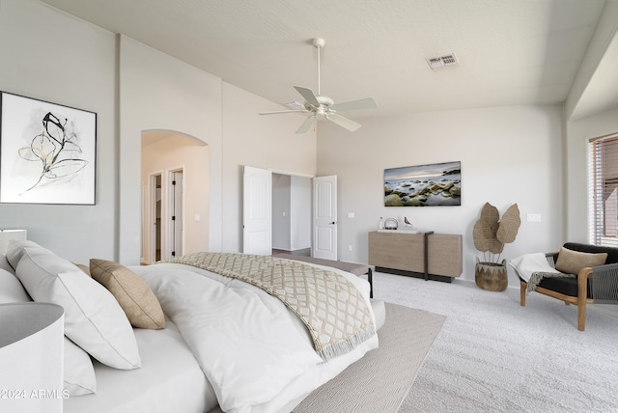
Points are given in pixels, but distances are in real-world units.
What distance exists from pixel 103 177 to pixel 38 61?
121 centimetres

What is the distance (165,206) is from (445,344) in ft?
18.2

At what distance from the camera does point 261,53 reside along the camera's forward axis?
3576mm

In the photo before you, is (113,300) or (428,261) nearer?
(113,300)

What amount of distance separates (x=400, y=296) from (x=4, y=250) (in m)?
4.13

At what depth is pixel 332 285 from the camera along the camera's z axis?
78.5 inches

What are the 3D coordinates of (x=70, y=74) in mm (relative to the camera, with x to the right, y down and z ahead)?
(-2463, -1364, 3062)

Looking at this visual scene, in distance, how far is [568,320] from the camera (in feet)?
10.3

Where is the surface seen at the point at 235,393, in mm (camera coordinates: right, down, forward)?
(-301, 761, 1206)

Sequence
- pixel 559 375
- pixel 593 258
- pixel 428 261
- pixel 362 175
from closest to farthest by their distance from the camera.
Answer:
pixel 559 375, pixel 593 258, pixel 428 261, pixel 362 175

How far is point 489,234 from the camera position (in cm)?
454

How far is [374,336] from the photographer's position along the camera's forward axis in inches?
84.6

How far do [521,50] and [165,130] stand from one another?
429 centimetres

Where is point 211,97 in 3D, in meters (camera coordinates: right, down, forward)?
(-1.44, -1.62, 4.40)

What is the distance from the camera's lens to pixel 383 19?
9.29 ft

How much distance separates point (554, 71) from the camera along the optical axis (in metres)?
3.52

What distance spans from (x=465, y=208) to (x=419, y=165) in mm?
1093

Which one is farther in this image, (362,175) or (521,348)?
(362,175)

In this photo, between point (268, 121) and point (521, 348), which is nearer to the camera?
point (521, 348)

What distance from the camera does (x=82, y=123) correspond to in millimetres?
3143

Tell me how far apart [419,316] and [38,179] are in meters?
4.12

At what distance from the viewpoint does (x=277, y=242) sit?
28.1 ft

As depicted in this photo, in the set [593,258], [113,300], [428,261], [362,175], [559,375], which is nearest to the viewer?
[113,300]
